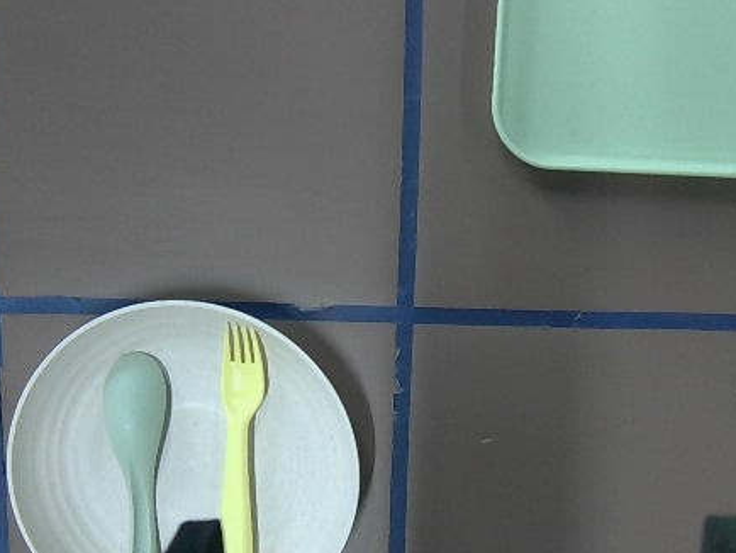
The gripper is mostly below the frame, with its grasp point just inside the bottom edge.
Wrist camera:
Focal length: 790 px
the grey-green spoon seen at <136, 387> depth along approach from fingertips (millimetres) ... 290
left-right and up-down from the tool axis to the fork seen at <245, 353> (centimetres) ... left 10.9, then down 2.7
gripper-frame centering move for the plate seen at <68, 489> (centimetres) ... left 21.6, then down 10.8
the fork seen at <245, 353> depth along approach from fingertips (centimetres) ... 29.5
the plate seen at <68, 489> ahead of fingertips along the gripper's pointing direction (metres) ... 0.288
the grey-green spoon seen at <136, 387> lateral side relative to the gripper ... left
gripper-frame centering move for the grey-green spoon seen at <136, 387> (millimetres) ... left 172, then down 46
